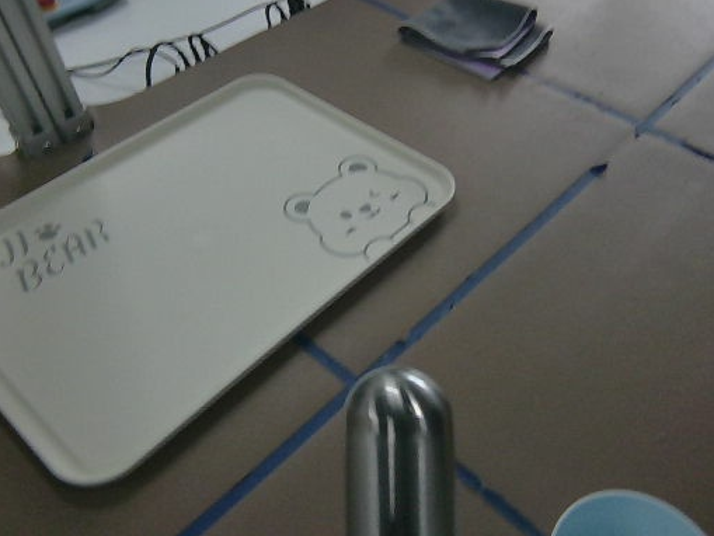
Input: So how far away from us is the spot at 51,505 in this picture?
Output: 39.2cm
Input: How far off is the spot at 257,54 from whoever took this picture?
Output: 71.6cm
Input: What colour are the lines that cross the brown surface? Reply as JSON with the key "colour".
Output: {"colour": "blue"}
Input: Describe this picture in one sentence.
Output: A pale tray with a bear drawing sits on a brown surface marked with blue lines, with a shiny rounded metal object in front, part of a light blue round object at the lower right, and a folded cloth at the back.
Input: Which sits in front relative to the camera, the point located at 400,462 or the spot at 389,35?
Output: the point located at 400,462
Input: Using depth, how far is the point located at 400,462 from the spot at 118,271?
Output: 42.4cm
